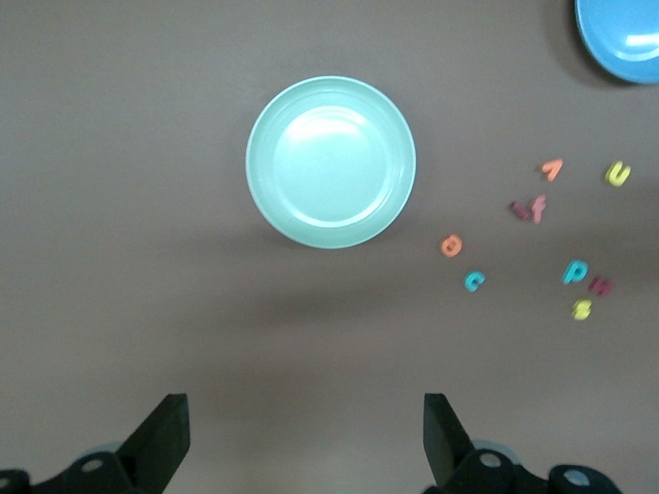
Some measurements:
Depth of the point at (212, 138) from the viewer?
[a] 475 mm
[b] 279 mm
a
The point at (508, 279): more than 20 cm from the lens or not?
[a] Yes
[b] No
a
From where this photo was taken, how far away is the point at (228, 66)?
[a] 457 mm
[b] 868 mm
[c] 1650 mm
a
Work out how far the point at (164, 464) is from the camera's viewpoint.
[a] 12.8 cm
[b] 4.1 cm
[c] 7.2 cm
a
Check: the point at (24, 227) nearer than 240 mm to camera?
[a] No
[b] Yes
a
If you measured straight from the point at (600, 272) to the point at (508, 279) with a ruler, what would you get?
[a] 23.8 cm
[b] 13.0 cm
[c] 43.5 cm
b
